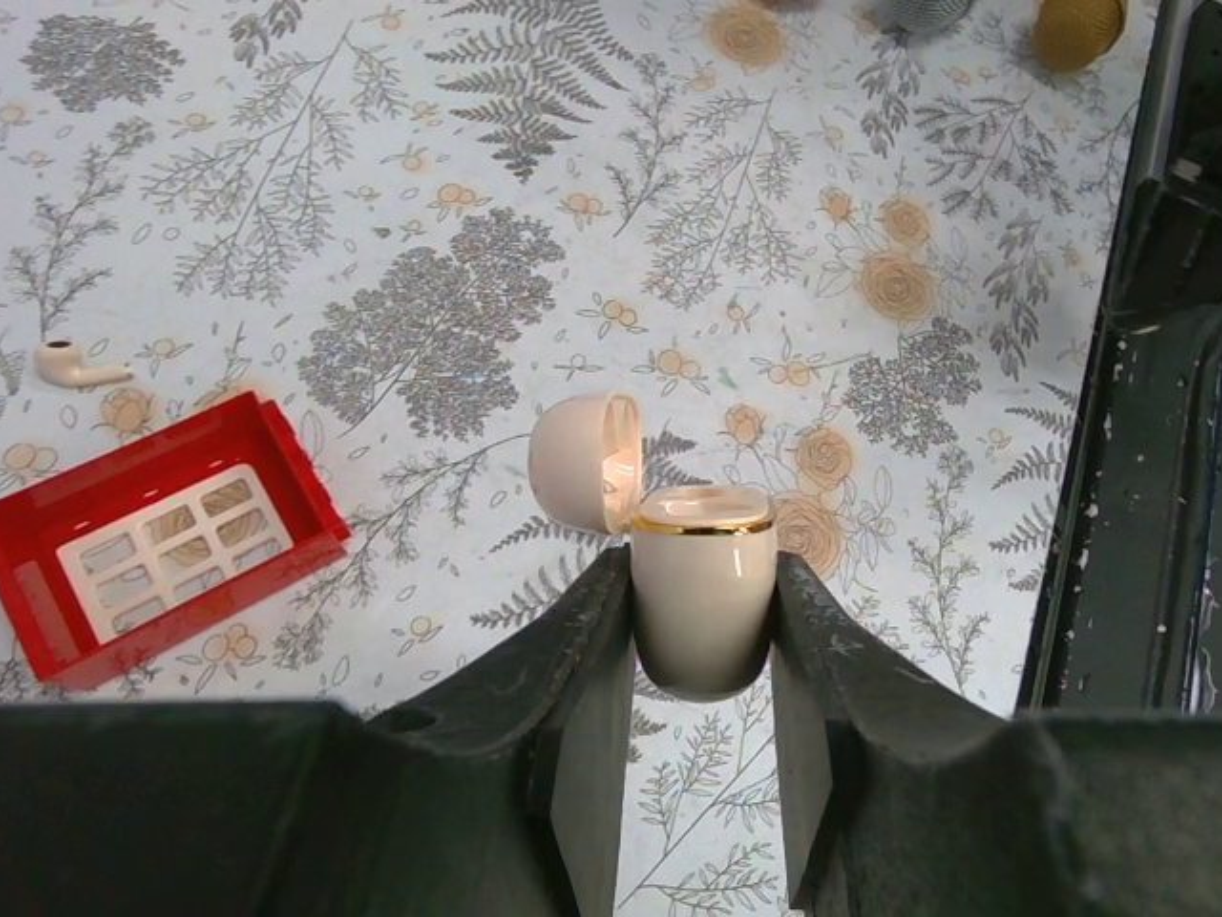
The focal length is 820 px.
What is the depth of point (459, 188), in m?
0.39
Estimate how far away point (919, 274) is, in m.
0.42
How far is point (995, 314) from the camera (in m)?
0.43
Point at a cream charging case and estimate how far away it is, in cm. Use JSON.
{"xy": [701, 526], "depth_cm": 11.7}
